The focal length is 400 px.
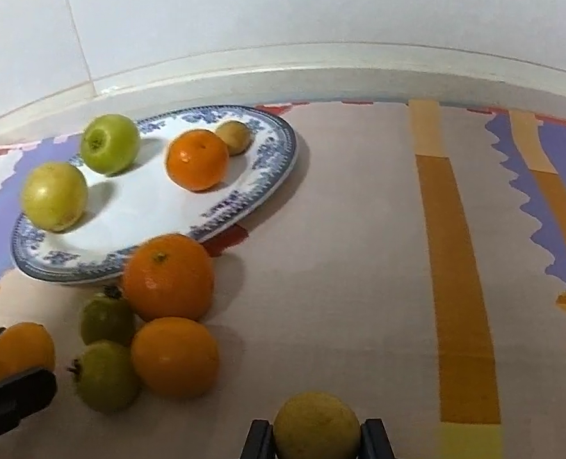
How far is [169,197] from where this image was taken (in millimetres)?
258

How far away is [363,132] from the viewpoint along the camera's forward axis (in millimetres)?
293

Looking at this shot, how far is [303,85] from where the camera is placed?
0.331m

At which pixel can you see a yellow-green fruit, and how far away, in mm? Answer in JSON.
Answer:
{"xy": [317, 438], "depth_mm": 95}

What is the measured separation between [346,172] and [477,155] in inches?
4.06

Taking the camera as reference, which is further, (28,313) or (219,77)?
(219,77)

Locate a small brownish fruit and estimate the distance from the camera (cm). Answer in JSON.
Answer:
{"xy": [235, 136], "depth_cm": 27.8}

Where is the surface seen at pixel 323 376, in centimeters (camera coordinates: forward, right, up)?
(14.5, 1.5, -5.7)

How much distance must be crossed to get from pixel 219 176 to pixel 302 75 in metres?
0.138

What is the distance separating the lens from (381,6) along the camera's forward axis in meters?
0.284

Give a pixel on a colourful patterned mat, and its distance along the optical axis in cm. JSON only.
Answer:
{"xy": [503, 269], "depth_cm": 17.6}

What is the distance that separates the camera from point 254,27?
0.317 m

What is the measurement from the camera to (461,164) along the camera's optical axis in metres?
0.255

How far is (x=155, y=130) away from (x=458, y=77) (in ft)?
0.871

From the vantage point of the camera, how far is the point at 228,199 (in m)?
0.231

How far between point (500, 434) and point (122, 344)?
0.159 metres

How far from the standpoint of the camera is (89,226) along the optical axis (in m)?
0.250

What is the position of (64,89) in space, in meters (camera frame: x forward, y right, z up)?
(0.379, -0.243, 0.171)

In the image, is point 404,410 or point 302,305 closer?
point 404,410

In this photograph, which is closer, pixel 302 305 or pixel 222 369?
pixel 222 369
